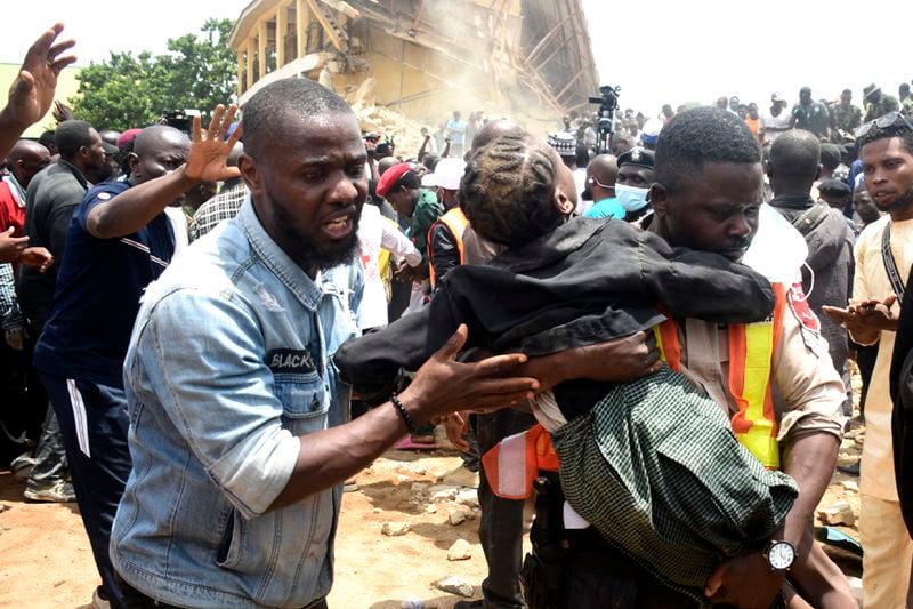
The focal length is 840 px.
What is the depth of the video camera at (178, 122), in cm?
539.1
